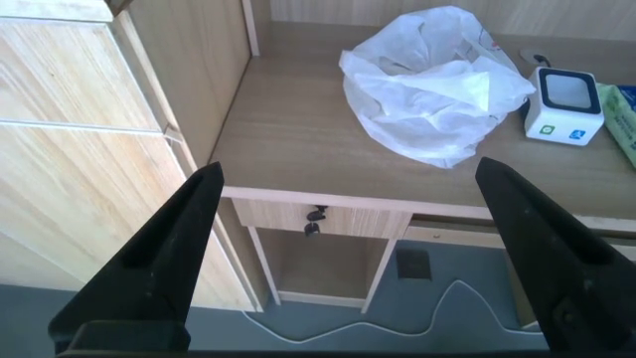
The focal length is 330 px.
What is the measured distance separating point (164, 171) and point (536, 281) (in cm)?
43.8

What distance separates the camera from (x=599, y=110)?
1.629ft

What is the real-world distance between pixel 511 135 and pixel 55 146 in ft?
2.214

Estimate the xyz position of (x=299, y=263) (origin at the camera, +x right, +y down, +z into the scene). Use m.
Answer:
(-0.062, 0.240, 1.005)

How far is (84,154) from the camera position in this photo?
1.384ft

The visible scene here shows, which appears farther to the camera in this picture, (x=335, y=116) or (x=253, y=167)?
(x=335, y=116)

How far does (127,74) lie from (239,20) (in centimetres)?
32.1

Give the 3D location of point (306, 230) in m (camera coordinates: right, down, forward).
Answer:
(-0.021, 0.074, 0.534)

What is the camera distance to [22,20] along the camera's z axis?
0.905 ft

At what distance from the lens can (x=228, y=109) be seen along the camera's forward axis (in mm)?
551

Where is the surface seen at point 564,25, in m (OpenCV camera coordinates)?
(0.531, -0.348, 0.700)

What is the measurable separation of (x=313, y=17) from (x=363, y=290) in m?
0.742

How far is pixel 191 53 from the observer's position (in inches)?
15.97

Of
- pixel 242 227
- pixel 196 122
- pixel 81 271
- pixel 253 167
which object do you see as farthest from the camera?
pixel 81 271

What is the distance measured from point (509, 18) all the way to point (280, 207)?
0.643 meters

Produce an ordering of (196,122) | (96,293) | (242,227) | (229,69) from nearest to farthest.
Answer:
(96,293) < (196,122) < (229,69) < (242,227)

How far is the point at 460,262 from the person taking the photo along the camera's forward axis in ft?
3.784

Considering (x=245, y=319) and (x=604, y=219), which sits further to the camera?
(x=245, y=319)

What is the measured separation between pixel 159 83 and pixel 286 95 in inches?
10.70

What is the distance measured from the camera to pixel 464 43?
0.580 meters

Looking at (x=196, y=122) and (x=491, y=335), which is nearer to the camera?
(x=196, y=122)

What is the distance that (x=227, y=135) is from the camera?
52.4 cm

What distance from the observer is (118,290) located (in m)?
0.072
